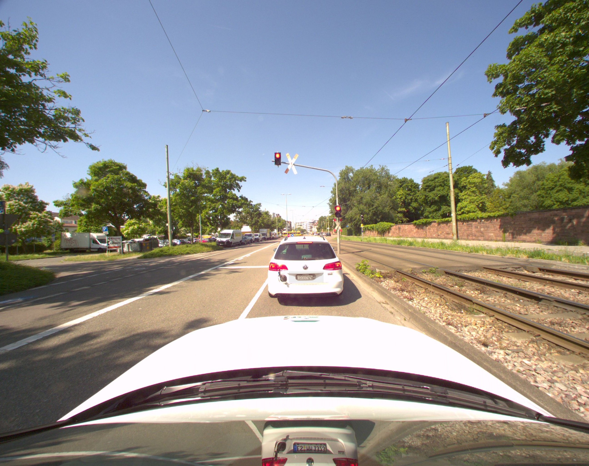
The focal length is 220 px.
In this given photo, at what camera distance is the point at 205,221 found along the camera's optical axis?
35816 mm

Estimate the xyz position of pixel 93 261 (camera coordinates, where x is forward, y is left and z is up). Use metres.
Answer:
(18.68, 17.34, -2.51)

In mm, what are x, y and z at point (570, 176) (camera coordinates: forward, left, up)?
(11695, -14402, 2899)

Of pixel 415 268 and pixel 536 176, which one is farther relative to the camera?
pixel 536 176

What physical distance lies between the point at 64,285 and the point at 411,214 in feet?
284

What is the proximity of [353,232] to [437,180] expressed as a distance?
39.4m

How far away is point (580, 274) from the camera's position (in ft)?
20.4

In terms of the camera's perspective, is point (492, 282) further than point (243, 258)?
No

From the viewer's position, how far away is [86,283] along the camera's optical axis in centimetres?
824

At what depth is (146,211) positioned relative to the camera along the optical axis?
27.2 metres

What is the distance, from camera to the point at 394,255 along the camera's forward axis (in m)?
11.8

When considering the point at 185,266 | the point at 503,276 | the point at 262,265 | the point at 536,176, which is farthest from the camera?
the point at 536,176

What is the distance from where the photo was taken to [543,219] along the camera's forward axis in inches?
521

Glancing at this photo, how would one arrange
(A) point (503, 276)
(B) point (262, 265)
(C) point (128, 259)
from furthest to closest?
(C) point (128, 259), (B) point (262, 265), (A) point (503, 276)

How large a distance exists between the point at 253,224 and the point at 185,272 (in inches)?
1842

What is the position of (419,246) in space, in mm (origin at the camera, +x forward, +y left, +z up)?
(16067, -8840, -1045)

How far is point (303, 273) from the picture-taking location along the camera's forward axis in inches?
180

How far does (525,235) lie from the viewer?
47.2ft

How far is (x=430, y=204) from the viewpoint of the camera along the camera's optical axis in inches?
3073

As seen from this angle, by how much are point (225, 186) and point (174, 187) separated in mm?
10750

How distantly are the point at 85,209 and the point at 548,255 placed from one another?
104ft

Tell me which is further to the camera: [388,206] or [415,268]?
[388,206]

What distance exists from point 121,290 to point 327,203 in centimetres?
5907
